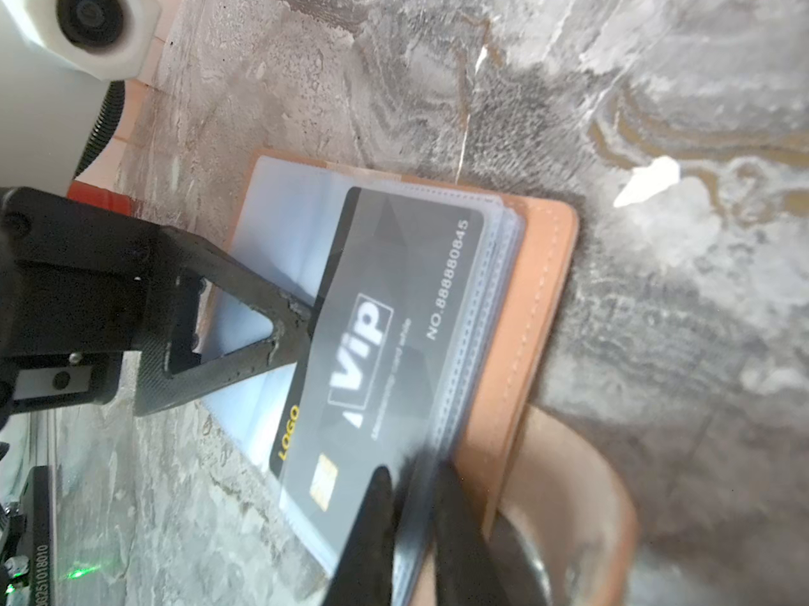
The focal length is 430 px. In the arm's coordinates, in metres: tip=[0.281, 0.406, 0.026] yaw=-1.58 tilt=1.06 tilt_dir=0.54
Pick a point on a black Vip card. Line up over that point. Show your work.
Black Vip card: at (393, 325)
Spot straight below the gripper: (413, 488)
Error right in the picture ≈ -0.005 m
Error up in the picture ≈ 0.035 m
Picture right, in the arm's axes = (cos(yaw), sin(yaw)) = (cos(-1.58), sin(-1.58)) = (-0.009, -1.000)
Picture up, in the arm's axes = (-sin(yaw), cos(yaw)) = (1.000, -0.009)
Move = error right × picture right + error up × picture up = -0.005 × (-0.009, -1.000) + 0.035 × (1.000, -0.009) = (0.035, 0.005) m
Goal = tip + move = (0.281, 0.406) + (0.035, 0.005) = (0.316, 0.411) m
Distance to move = √(0.035² + 0.005²) = 0.035 m
Lined up before the move (within 0.02 m)? 0.035 ≥ 0.02, so no
